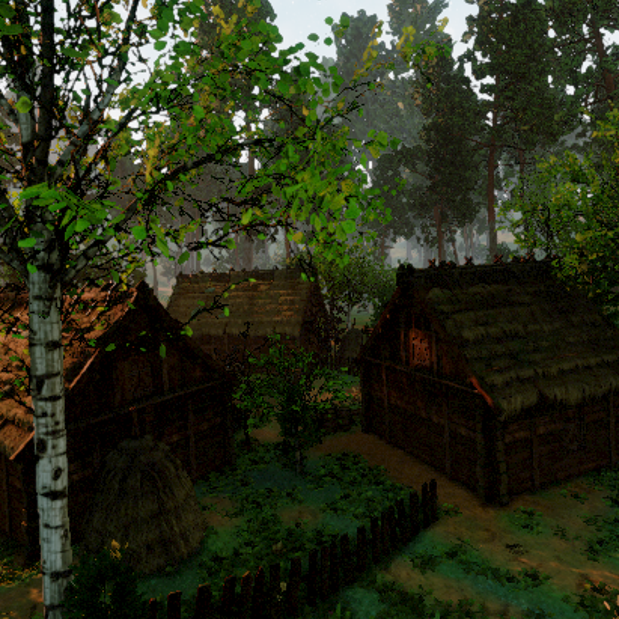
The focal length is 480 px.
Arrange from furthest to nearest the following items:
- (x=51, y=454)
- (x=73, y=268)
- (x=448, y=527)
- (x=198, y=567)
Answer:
(x=448, y=527) → (x=198, y=567) → (x=73, y=268) → (x=51, y=454)

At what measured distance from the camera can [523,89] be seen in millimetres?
58785

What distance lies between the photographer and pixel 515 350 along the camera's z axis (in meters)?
18.3

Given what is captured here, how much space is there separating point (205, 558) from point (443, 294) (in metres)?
12.4

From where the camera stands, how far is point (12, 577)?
13046 mm

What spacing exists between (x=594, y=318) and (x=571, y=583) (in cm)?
1139

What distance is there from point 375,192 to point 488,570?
10.9 meters

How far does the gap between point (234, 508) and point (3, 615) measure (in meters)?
7.36

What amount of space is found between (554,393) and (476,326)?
3.39 metres

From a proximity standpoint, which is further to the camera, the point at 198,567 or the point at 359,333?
the point at 359,333

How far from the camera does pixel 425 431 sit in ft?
66.3

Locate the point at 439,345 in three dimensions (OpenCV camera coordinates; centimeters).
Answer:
(502, 134, 1936)

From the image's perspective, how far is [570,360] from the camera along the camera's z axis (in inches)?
733

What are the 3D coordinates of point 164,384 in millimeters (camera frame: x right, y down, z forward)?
(-5539, 2808, 18342)

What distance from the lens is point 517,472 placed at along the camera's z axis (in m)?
17.6

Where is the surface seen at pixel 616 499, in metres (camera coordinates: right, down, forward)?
(10.09, 6.18, 17.07)

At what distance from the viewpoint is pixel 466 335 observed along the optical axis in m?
18.1

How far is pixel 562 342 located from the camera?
1944cm

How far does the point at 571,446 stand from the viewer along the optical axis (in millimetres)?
18577

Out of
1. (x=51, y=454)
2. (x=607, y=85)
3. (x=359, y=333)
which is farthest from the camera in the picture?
(x=607, y=85)

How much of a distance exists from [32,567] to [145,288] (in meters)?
8.77

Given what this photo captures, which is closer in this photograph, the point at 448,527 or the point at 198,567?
the point at 198,567

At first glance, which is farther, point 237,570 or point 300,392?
point 300,392
